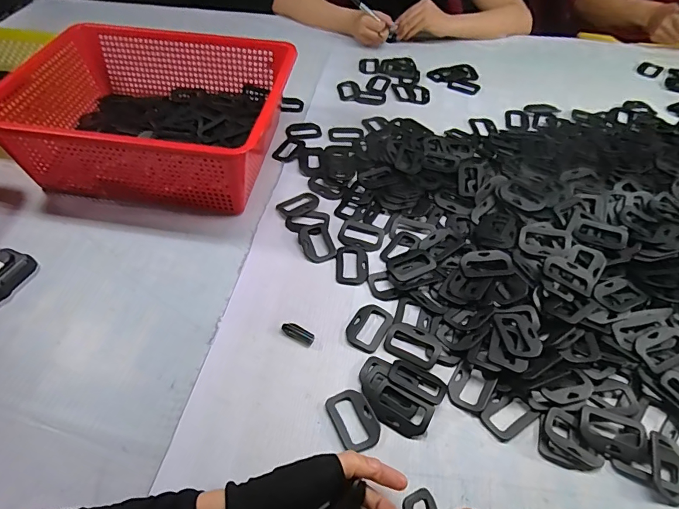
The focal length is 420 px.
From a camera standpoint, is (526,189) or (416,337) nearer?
(416,337)

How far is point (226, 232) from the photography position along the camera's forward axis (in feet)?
1.920

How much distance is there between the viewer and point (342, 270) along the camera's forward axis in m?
0.550

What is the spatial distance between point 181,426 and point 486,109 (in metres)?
0.772

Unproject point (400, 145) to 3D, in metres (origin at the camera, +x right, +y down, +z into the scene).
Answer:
(0.094, -0.172, 0.701)

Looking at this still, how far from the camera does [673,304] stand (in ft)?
1.722

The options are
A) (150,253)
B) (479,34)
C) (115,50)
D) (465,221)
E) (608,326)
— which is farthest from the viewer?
(479,34)

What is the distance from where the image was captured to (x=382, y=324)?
0.496 m

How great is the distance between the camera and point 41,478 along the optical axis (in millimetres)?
362

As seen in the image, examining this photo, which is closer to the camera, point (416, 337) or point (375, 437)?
point (375, 437)

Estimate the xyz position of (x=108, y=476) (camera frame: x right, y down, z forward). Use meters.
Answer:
(-0.218, 0.210, 0.368)

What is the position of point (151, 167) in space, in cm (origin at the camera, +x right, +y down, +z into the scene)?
(-24.6, -11.1, 54.2)

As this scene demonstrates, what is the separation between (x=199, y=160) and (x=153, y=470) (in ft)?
1.159

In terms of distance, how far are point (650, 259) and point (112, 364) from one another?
65.7 cm

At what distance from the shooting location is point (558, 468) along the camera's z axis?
1.332ft

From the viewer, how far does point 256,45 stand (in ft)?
2.278

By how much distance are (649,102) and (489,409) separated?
0.785m

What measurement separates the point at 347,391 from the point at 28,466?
1.045 feet

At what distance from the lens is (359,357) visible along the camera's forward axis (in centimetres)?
46.7

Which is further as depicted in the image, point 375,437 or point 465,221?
point 465,221

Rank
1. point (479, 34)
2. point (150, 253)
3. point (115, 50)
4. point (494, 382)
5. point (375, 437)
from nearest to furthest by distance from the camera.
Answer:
point (375, 437), point (494, 382), point (150, 253), point (115, 50), point (479, 34)

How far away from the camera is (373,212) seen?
0.627 metres
